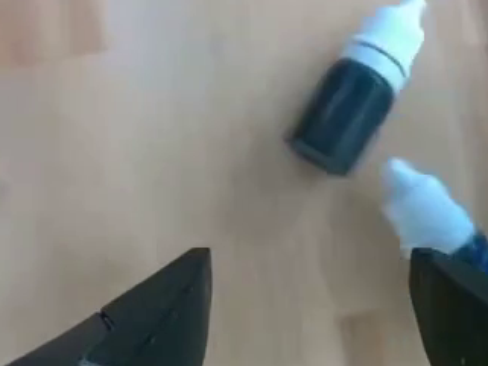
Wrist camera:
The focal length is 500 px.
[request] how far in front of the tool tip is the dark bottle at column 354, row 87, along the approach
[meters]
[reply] Counting only the direction the gripper points, the dark bottle at column 354, row 87 is ahead of the jaw tips by 0.020 meters.
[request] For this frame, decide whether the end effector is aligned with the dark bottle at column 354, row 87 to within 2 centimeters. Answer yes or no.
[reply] No.
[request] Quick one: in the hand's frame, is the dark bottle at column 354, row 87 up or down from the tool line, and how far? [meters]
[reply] The gripper's vertical error to the dark bottle at column 354, row 87, expressed in its own frame, is 0.038 meters up.
